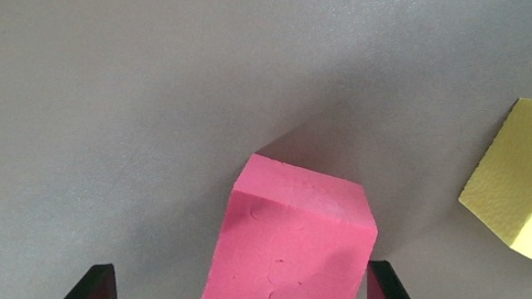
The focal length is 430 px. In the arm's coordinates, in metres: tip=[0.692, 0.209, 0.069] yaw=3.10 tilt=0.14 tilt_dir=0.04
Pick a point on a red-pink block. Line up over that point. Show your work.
Red-pink block: at (297, 233)
Going straight down, the gripper lands at: (248, 254)
Gap right in the picture ~ 0.021 m
Gap up in the picture ~ 0.010 m
Picture right, in the arm's axes = (cos(yaw), sin(yaw)) = (cos(3.10), sin(3.10)) = (-0.999, 0.042)
Picture up, in the arm's axes = (-sin(yaw), cos(yaw)) = (-0.042, -0.999)
Move = gap right * picture right + gap up * picture up = 0.021 * (-0.999, 0.042) + 0.010 * (-0.042, -0.999) = (-0.021, -0.009) m
New position = tip + move = (0.692, 0.209) + (-0.021, -0.009) = (0.671, 0.200) m
Distance to move = sqrt((-0.021)**2 + (-0.009)**2) = 0.023 m
Lined up already (within 0.02 m)? 0.023 >= 0.02, so no
